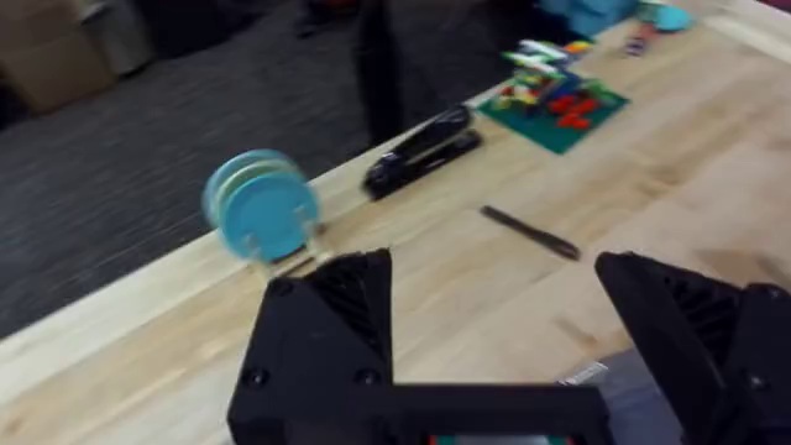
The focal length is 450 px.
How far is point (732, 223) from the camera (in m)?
0.51
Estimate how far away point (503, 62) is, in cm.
230.3
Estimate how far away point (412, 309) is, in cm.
49.8
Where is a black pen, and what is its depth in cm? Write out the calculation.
Pixel: (532, 231)
Opposite edges: (480, 207), (580, 256)
Span in the image = √((580 − 480)² + (256 − 207)²) = 111 px
Actual span ≈ 13.0 cm
Depth = focal length × actual span ÷ span in the image = 450 × 13.0 ÷ 111 = 52.7 cm
